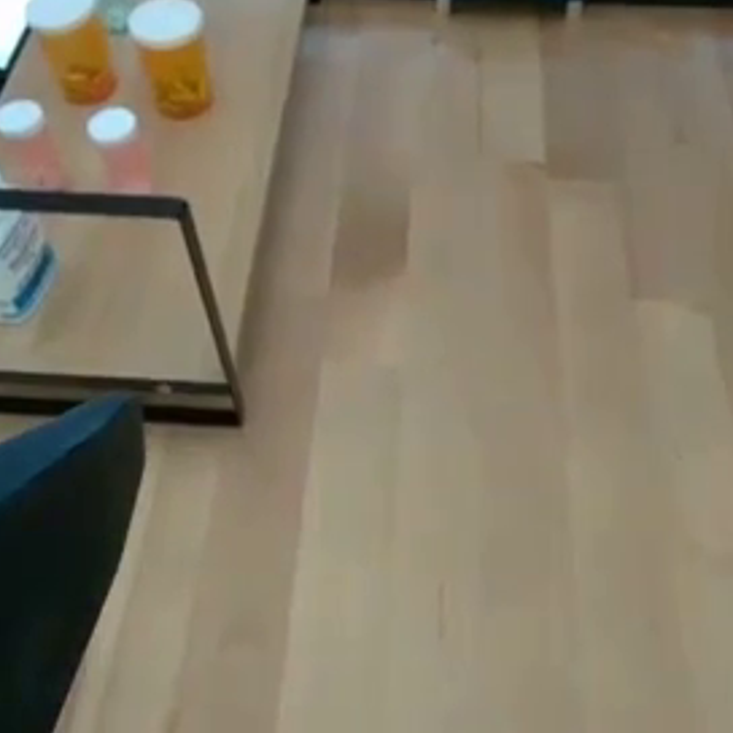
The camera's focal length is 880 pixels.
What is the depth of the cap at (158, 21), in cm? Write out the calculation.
Actual span ≈ 4.3 cm
Endpoints: (130, 21), (200, 21)
Span in pixels = 200 - 130 = 70 px
Distance = focal length · actual span / span in pixels = 880 · 4.3 / 70 = 54.1 cm
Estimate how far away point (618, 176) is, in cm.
60.4
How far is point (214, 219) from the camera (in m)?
0.525
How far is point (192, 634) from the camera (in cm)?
42.3
